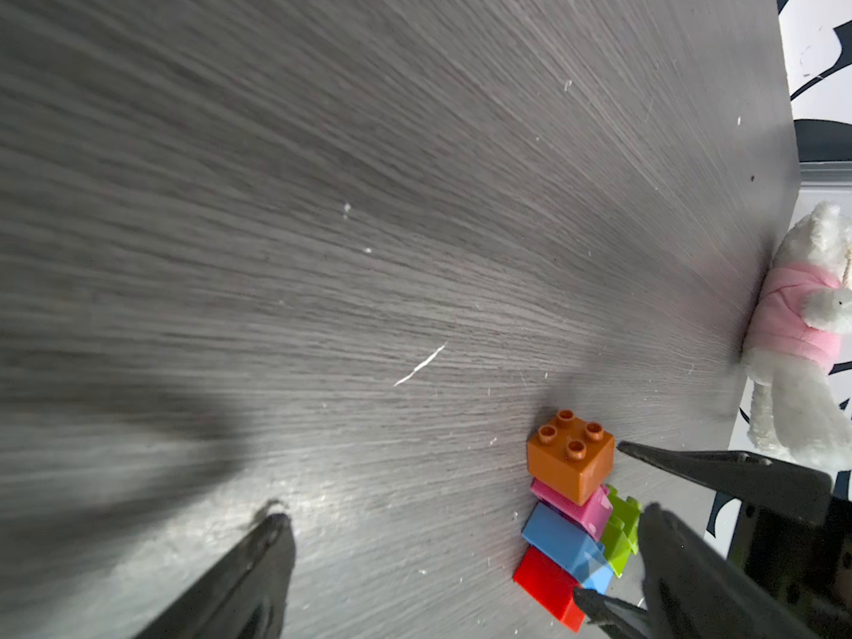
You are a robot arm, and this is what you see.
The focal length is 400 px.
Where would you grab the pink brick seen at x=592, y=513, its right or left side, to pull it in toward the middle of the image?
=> left
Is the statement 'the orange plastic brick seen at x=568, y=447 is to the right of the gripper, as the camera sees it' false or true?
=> true
